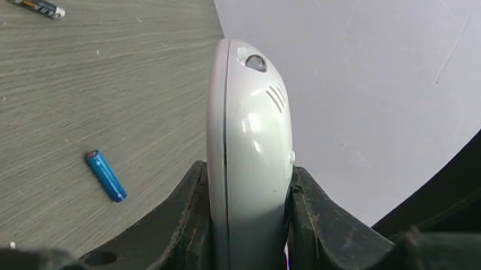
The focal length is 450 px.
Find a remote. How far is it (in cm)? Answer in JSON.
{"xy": [252, 112], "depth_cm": 9.7}
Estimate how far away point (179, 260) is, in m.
0.077
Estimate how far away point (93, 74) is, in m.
0.344
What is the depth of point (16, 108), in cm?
26.0
